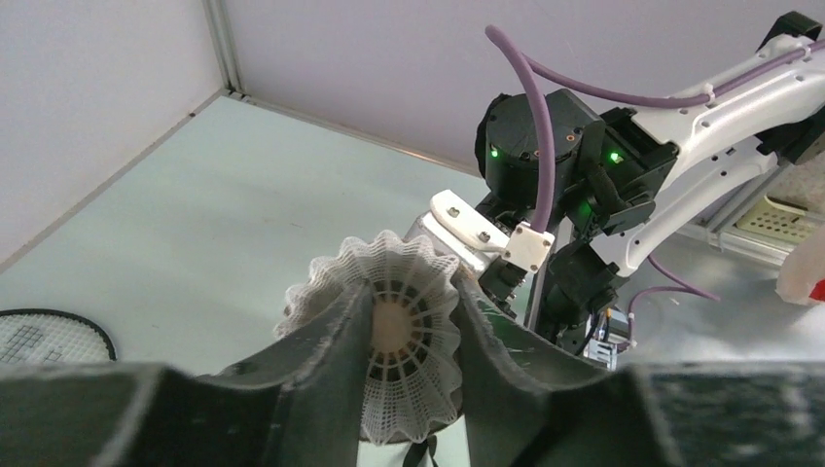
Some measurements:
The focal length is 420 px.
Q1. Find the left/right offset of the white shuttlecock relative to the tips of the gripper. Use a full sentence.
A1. Centering the tool tip on the white shuttlecock calls for a sideways translation of 0.2 centimetres right.

